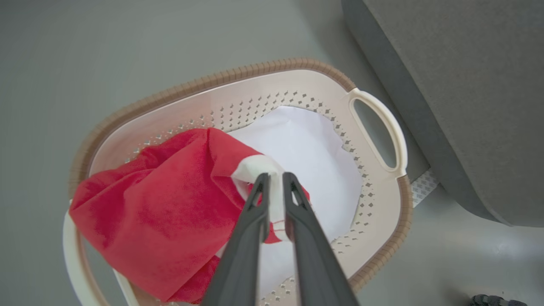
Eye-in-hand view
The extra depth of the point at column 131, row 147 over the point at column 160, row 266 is 6 centimeters.
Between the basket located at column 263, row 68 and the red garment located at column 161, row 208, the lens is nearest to the red garment.
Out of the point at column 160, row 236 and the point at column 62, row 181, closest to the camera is the point at column 160, row 236.
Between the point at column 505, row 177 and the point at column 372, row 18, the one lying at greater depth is the point at column 372, row 18.
